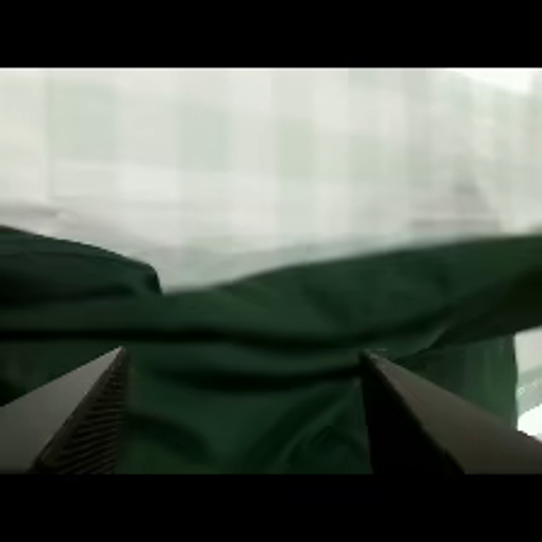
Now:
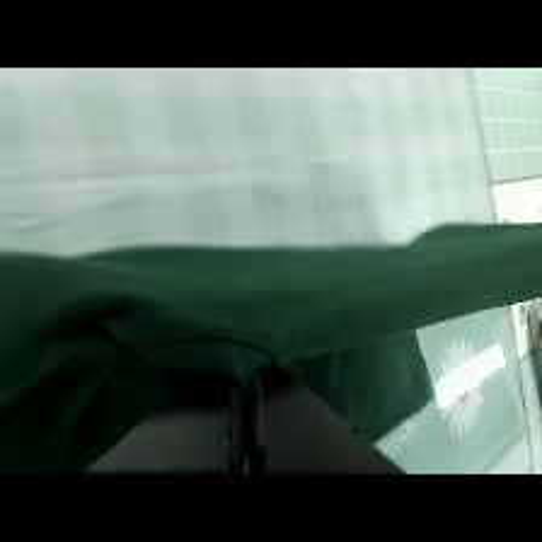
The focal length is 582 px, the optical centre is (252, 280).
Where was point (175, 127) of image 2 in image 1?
[277, 148]
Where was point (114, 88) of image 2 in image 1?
[216, 93]
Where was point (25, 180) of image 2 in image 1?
[98, 190]
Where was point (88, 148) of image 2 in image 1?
[176, 161]
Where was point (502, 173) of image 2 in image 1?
out of view
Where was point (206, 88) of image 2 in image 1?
[316, 107]
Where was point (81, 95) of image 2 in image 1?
[177, 96]
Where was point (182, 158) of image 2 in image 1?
[280, 186]
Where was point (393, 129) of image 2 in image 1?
[503, 181]
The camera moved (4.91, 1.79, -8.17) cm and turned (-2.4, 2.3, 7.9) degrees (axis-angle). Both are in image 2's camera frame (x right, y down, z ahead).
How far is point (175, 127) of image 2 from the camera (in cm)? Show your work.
Same point in image 1: (277, 148)
Lens distortion: small
Without the rotation = (277, 148) rotated by (2.4, -2.3, -7.9) degrees = (234, 122)
Shift in x = 234 - 175 = 59 px
Pixels from centre = 234 - 252 = -18 px
Depth = (focal length * move right - pixels from centre * move ahead) / shift = (582 * 4.91 - (-18) * (-8.17)) / 59 = (2857.62 - 147.06) / 59 = 2710.56 / 59 = 45.9 cm
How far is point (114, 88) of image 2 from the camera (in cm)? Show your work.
Same point in image 1: (216, 93)
Lens distortion: small
Without the rotation = (216, 93) rotated by (2.4, -2.3, -7.9) degrees = (164, 73)
Shift in x = 164 - 114 = 50 px
Pixels from centre = 164 - 252 = -88 px
Depth = (focal length * move right - pixels from centre * move ahead) / shift = (582 * 4.91 - (-88) * (-8.17)) / 50 = (2857.62 - 718.96) / 50 = 2138.66 / 50 = 42.8 cm
